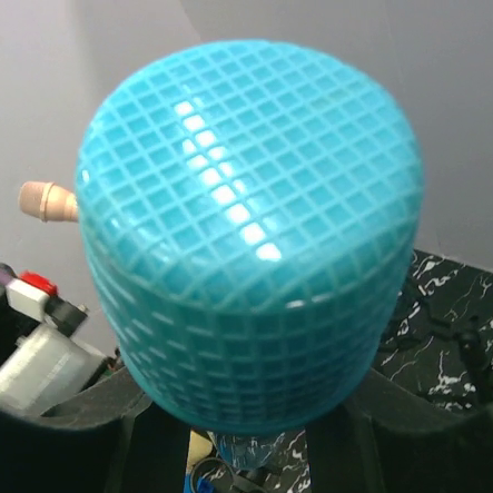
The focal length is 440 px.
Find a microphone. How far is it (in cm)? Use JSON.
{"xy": [249, 180], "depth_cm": 5.9}
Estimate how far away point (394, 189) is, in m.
0.059
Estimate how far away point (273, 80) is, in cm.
6.8
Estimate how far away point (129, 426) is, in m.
0.065
